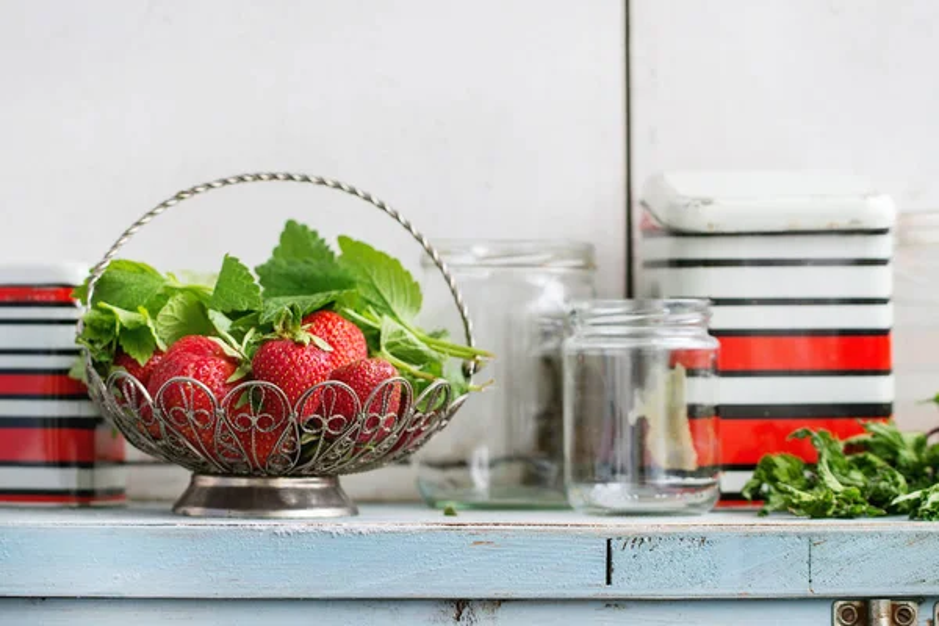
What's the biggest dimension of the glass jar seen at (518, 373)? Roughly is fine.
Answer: 5 inches
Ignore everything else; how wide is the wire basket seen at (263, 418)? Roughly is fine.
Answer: 6 inches
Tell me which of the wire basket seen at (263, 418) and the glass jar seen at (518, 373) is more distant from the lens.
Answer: the glass jar
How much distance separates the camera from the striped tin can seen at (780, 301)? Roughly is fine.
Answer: 33 inches
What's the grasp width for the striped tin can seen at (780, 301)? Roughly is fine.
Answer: 4 inches
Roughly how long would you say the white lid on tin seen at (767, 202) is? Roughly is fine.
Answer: 4 inches
